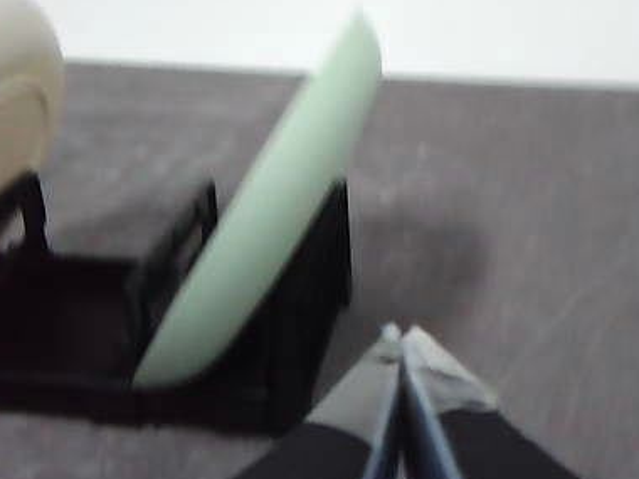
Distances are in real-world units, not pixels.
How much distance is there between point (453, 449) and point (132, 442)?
297mm

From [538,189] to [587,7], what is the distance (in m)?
0.26

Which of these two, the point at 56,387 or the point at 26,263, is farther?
the point at 26,263

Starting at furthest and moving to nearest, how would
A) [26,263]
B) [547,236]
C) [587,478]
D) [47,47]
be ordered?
1. [547,236]
2. [26,263]
3. [47,47]
4. [587,478]

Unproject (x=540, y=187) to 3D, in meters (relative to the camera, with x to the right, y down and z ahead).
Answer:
(0.164, -0.039, 0.550)

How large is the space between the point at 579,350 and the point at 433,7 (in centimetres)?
45.5

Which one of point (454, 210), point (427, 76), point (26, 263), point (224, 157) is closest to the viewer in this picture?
point (26, 263)

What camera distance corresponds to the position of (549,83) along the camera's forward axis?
0.74 metres

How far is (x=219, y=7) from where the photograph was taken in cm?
79.8

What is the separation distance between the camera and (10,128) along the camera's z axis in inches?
15.32

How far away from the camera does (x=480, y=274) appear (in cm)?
45.7

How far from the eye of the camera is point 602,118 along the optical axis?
0.65 meters

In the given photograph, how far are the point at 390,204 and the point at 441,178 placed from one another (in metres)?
0.06

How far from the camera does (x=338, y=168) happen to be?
0.976 feet

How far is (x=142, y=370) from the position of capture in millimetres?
307

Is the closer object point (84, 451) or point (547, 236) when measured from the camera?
point (84, 451)

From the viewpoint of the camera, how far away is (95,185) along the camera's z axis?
595 millimetres

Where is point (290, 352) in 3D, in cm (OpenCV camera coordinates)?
(-1.2, 4.8, 33.0)

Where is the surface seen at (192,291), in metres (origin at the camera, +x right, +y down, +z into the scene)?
(-0.043, 0.018, 0.267)

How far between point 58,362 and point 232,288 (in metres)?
0.17

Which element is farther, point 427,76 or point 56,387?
point 427,76

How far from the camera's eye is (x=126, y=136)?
672 millimetres

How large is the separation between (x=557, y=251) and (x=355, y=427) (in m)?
0.41
